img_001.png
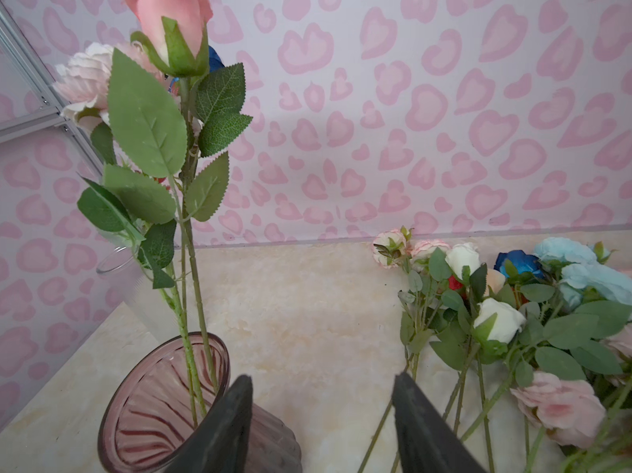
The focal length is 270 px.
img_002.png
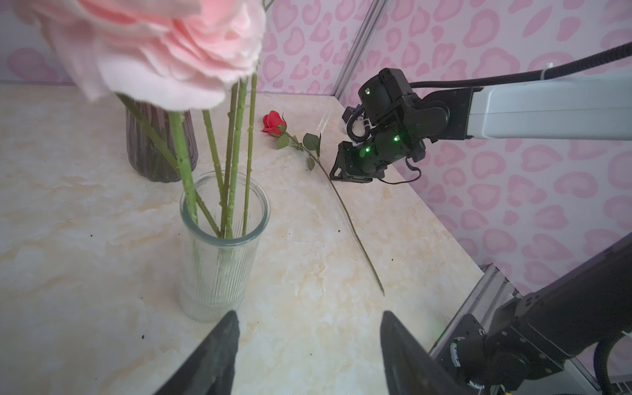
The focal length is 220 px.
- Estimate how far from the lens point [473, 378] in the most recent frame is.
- 34.7 cm or so.
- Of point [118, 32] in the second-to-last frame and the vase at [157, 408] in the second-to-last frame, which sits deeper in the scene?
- Looks like point [118, 32] in the second-to-last frame.
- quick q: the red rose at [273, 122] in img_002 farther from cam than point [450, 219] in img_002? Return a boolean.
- false
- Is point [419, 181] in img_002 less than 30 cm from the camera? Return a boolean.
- false
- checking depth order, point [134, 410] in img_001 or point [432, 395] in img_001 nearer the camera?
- Pretty sure it's point [134, 410] in img_001.
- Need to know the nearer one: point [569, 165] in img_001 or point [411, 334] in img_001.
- It looks like point [411, 334] in img_001 is nearer.
